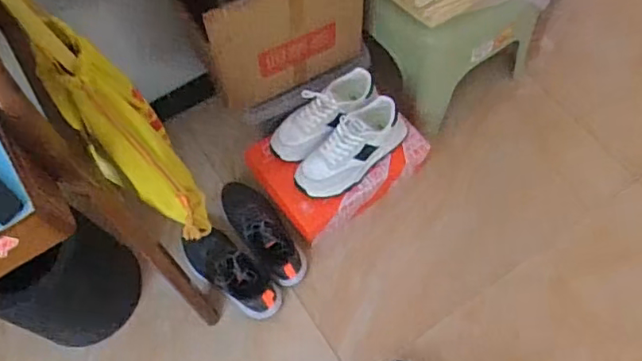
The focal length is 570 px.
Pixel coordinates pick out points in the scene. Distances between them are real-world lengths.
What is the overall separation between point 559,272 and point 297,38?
0.750 meters

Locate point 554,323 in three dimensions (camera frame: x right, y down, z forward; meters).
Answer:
(0.489, 0.300, 1.187)

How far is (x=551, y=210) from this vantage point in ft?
4.147

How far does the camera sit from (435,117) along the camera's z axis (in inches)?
51.73

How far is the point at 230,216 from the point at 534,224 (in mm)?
677

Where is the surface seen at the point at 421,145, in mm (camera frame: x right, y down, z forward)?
(221, -77, 1246)

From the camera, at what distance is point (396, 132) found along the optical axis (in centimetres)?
123.7

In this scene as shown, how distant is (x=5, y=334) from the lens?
50.90 inches

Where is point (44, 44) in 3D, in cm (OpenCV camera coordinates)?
(-35.2, -17.3, 71.8)

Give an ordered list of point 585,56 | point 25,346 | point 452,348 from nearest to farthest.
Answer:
point 452,348 → point 25,346 → point 585,56

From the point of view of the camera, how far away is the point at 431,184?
1284 millimetres

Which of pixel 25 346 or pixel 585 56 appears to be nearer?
pixel 25 346

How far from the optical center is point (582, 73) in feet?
5.797

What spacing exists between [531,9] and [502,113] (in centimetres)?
24.1

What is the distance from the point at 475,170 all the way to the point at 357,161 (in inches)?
11.43

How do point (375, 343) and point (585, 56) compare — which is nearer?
point (375, 343)

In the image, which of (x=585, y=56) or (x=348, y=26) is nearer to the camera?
(x=348, y=26)

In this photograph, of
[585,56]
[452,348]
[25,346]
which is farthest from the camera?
[585,56]

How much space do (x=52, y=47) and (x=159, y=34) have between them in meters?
0.542

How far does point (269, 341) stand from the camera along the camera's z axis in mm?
1196

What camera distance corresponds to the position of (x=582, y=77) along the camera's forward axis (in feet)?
5.791

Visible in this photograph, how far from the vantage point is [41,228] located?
59.4 cm

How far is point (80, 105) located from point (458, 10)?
2.402 ft
